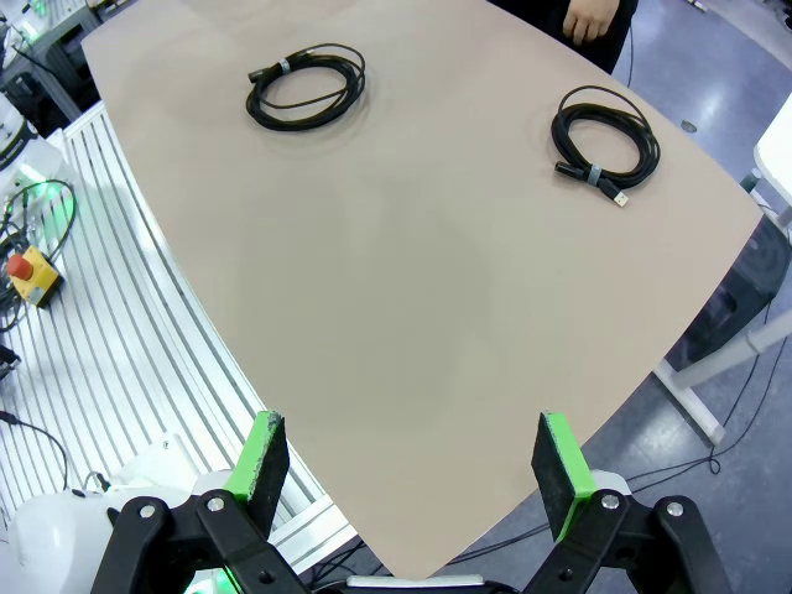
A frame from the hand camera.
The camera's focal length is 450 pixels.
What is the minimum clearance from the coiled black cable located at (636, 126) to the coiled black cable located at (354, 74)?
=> 23.4 cm
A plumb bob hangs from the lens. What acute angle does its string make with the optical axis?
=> 23°
